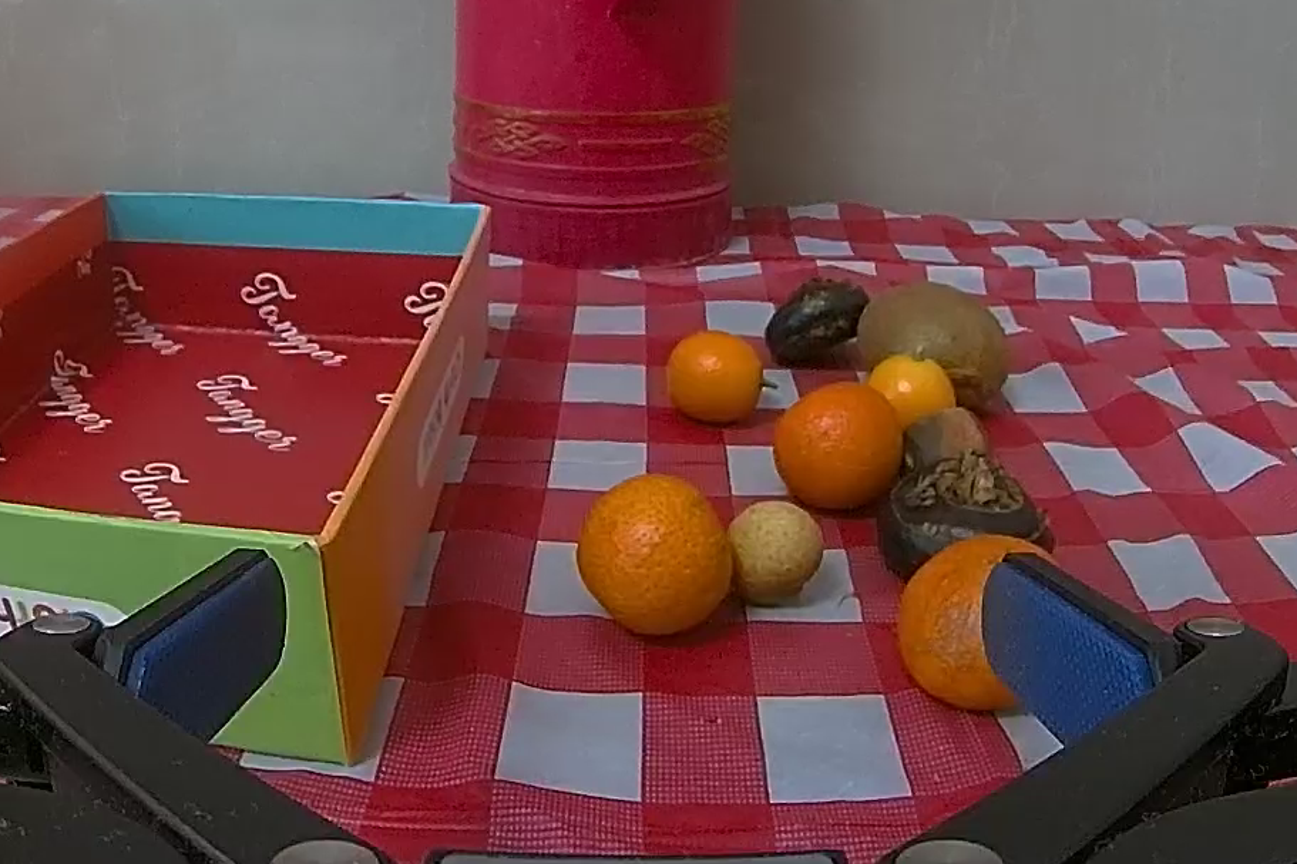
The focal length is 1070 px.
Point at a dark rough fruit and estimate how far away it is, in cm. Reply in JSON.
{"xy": [823, 313], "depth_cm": 40.2}
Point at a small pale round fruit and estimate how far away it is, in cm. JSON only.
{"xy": [776, 544], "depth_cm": 25.6}
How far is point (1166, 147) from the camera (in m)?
0.646
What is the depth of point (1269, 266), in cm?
56.2
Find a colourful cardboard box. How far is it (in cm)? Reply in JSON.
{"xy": [167, 385], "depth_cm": 36.2}
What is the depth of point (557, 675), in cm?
23.7
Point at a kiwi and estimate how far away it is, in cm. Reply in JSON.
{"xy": [926, 319], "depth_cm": 36.8}
